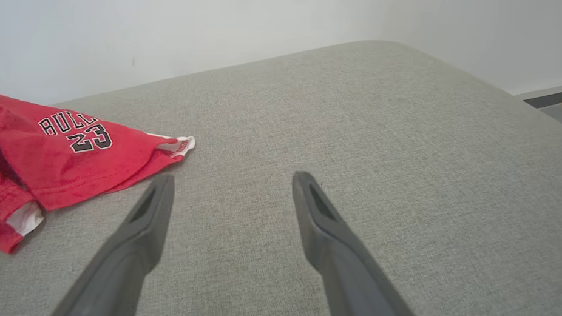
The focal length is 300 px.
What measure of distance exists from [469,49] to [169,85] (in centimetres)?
68.1

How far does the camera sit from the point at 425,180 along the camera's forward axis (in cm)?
22.8

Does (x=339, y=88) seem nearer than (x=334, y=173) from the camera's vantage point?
No

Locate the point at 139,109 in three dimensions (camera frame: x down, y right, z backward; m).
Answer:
(-0.061, -0.175, -0.350)

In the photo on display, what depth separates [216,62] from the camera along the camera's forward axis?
62.2cm

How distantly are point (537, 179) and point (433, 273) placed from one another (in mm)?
117

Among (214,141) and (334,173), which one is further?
(214,141)

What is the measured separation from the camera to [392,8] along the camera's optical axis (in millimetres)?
645

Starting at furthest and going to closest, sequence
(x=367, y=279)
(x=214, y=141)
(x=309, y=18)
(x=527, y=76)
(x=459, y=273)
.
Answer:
(x=527, y=76), (x=309, y=18), (x=214, y=141), (x=459, y=273), (x=367, y=279)

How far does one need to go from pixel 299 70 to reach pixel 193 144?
0.21m

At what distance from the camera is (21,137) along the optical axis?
20.0 cm

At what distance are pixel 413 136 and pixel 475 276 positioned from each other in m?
0.13

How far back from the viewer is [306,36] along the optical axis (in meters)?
0.64

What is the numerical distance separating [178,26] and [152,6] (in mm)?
56

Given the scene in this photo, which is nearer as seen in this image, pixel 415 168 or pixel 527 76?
pixel 415 168

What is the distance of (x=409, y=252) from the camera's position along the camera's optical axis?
0.19m

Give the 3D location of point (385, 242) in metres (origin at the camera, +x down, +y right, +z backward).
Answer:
(0.053, 0.065, -0.192)

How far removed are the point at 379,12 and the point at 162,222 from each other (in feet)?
2.24

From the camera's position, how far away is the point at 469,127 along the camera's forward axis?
0.912 ft

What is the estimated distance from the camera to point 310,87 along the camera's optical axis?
359mm

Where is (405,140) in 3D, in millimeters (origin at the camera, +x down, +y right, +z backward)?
(-15, 104, -265)

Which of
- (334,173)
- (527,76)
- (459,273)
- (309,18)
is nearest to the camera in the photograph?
(459,273)

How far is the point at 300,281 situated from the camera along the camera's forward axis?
17.5 centimetres
